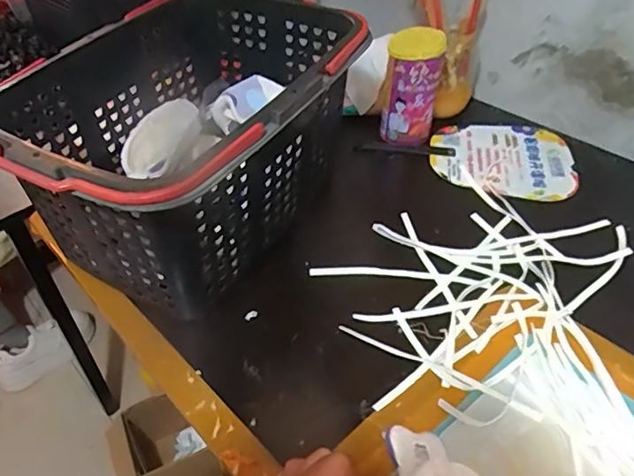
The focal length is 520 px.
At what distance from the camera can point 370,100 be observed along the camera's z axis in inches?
30.03

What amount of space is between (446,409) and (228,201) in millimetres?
245

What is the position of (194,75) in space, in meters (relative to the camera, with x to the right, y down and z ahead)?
(-0.158, -0.207, 0.663)

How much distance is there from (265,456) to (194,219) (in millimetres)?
193

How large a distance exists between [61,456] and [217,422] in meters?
1.05

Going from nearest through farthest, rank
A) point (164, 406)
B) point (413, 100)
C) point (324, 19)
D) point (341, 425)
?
point (341, 425) < point (324, 19) < point (413, 100) < point (164, 406)

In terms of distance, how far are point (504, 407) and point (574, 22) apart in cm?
47.7

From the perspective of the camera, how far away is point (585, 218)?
0.60 meters

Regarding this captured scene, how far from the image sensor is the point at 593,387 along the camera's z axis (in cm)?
44.5

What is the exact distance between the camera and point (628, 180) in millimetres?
666

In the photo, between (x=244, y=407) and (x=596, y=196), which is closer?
(x=244, y=407)

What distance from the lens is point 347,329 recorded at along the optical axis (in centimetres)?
48.4

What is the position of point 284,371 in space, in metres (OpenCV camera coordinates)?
(-0.030, 0.117, 0.457)

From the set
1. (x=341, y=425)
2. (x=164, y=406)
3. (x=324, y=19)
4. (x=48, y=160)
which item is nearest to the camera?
(x=48, y=160)

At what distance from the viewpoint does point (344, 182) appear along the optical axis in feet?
2.12

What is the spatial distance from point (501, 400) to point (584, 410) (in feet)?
0.19

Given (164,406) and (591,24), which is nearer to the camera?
(591,24)

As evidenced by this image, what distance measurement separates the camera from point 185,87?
2.187 feet

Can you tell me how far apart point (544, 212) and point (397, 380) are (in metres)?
0.28

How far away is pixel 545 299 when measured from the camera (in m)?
0.51

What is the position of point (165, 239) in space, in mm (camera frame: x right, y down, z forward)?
(-125, 1, 421)

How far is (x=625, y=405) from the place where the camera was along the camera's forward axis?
17.11 inches
